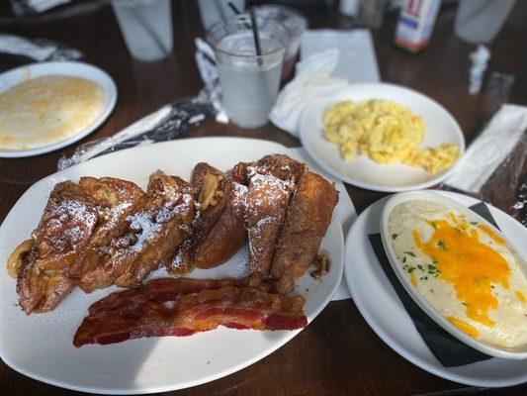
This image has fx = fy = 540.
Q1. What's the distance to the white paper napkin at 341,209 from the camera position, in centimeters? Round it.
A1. 50

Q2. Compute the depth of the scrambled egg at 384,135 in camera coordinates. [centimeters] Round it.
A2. 55

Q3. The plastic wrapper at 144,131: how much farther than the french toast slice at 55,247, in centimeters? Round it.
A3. 14

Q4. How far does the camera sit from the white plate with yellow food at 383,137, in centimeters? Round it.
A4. 55

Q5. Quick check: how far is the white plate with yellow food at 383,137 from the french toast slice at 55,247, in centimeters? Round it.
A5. 33

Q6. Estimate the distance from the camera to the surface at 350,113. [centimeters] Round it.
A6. 58

